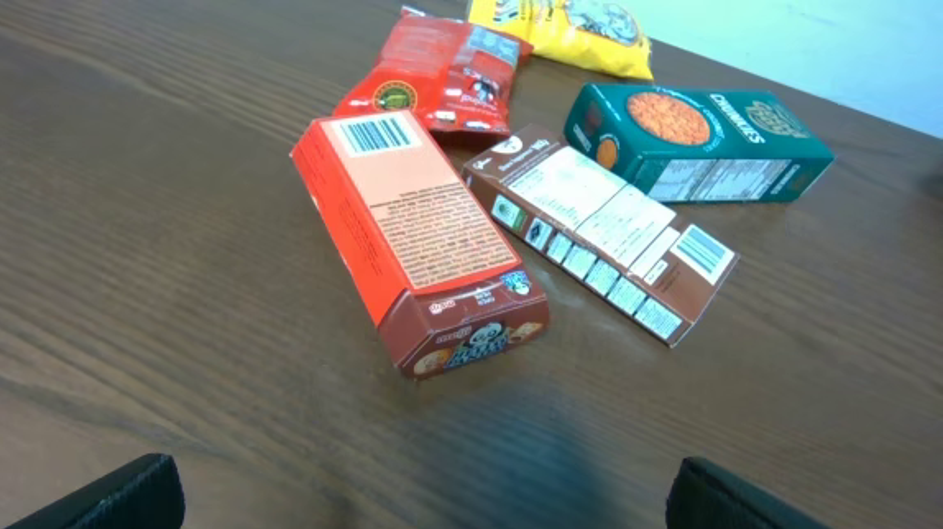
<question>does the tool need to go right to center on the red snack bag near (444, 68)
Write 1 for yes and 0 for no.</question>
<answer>1</answer>
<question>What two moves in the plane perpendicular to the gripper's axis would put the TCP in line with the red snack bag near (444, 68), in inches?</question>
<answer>0.6 inches to the right, 2.1 inches up.</answer>
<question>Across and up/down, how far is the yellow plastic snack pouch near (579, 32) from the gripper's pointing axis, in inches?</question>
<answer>5.0 inches to the right, 3.0 inches up.</answer>
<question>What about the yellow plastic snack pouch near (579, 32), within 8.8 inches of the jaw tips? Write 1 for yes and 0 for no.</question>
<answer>0</answer>
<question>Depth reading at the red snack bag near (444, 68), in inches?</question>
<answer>14.0 inches.</answer>
